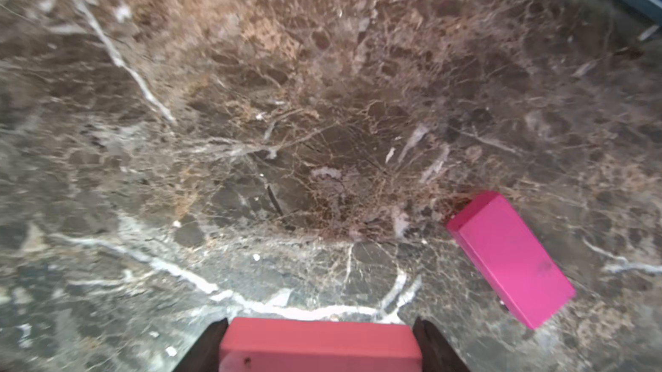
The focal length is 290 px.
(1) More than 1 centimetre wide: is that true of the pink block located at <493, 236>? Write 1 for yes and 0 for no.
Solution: 1
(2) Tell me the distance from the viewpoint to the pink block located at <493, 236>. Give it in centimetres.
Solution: About 14.0 centimetres
